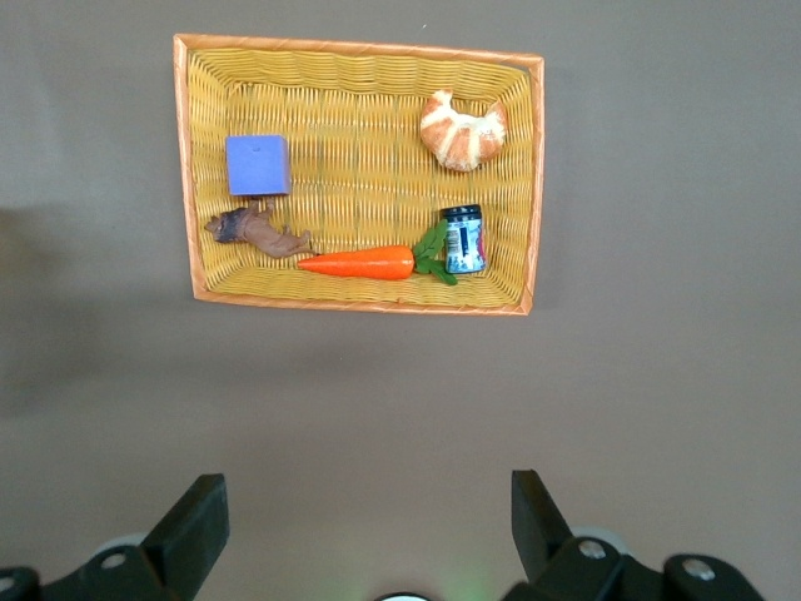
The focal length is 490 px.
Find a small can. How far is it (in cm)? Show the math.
Location: (466, 226)
Edge pixels: (460, 207), (466, 271)
Size in pixels = √((466 - 460)² + (271 - 207)²) = 64 px
True size ≈ 7.6 cm
Distance = focal length × true size / size in pixels = 490 × 7.6 / 64 = 58.2 cm
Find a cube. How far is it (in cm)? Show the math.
Location: (257, 157)
Edge pixels: (228, 165), (288, 165)
Size in pixels = 288 - 228 = 60 px
True size ≈ 6.4 cm
Distance = focal length × true size / size in pixels = 490 × 6.4 / 60 = 52.3 cm
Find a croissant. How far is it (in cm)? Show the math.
Location: (463, 140)
Edge pixels: (421, 122), (503, 141)
Size in pixels = √((503 - 421)² + (141 - 122)²) = 84 px
True size ≈ 9.5 cm
Distance = focal length × true size / size in pixels = 490 × 9.5 / 84 = 55.4 cm
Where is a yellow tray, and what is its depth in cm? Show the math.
Location: (346, 100)
Edge pixels: (181, 168), (542, 186)
Size in pixels = √((542 - 181)² + (186 - 168)²) = 361 px
True size ≈ 39.7 cm
Distance = focal length × true size / size in pixels = 490 × 39.7 / 361 = 53.9 cm
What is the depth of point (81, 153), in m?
0.581
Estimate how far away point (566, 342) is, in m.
0.642
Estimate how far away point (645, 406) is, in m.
0.662
